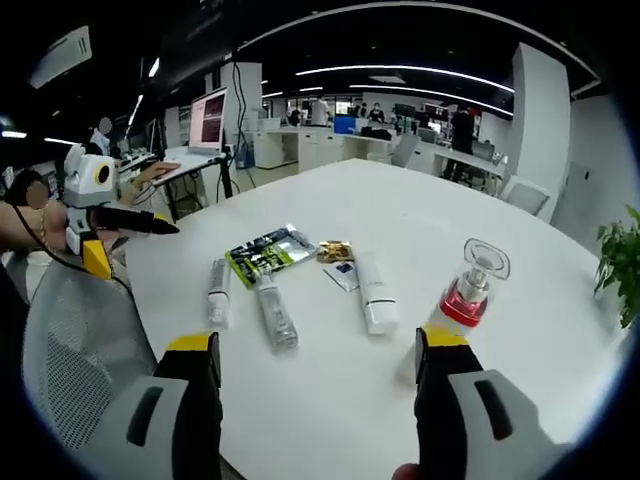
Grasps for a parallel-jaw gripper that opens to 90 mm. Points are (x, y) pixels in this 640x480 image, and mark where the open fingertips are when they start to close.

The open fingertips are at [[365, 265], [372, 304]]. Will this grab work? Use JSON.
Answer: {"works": false, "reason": "too_narrow"}

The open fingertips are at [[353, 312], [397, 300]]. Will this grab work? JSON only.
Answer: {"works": true}

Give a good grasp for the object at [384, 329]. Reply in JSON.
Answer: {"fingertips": [[346, 298], [390, 279]]}

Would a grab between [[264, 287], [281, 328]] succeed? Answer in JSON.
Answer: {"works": false, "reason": "too_narrow"}

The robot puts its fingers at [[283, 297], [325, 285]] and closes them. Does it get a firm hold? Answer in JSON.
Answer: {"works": false, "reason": "misses"}

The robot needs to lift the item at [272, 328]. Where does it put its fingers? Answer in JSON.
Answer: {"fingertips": [[255, 314], [291, 304]]}

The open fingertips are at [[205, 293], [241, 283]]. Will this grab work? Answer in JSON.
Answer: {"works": true}

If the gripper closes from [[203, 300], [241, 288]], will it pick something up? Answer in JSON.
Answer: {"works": true}

